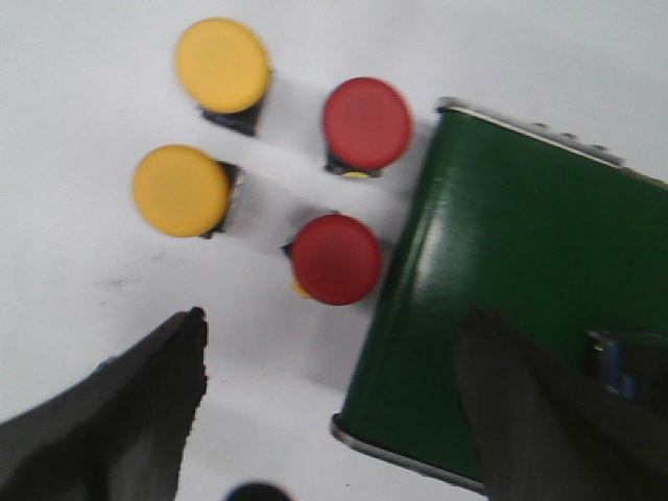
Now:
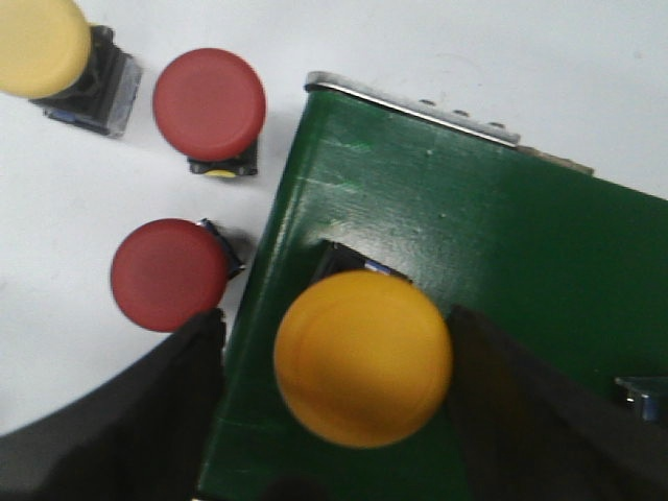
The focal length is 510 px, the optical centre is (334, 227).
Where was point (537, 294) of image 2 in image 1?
[623, 291]
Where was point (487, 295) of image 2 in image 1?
[582, 290]
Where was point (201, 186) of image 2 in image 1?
[326, 181]
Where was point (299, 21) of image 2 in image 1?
[411, 40]
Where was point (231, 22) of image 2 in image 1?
[353, 40]
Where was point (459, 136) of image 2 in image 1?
[570, 157]
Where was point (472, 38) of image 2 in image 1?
[562, 60]
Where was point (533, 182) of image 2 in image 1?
[627, 198]
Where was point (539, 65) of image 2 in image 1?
[619, 86]
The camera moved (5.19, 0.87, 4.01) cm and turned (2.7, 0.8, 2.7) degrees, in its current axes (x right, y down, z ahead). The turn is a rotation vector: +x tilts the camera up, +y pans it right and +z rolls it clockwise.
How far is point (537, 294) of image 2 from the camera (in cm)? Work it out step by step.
Same point in image 1: (623, 291)
Lens distortion: small
With the camera's turn undone = (623, 291) rotated by (-2.7, -0.8, -2.7) degrees = (619, 301)
Disparity in x = 619 - 537 = 82 px
Pixels from centre = 619 - 334 = 285 px
Depth = (focal length * move right - pixels from centre * move ahead) / disparity = (510 * 5.19 - 285 * 4.01) / 82 = (2646.9 - 1142.85) / 82 = 1504.05 / 82 = 18.3 cm
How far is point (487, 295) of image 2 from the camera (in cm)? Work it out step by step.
Same point in image 1: (582, 290)
Lens distortion: small
With the camera's turn undone = (582, 290) rotated by (-2.7, -0.8, -2.7) degrees = (578, 302)
Disparity in x = 578 - 487 = 91 px
Pixels from centre = 578 - 334 = 244 px
Depth = (focal length * move right - pixels from centre * move ahead) / disparity = (510 * 5.19 - 244 * 4.01) / 91 = (2646.9 - 978.44) / 91 = 1668.46 / 91 = 18.3 cm
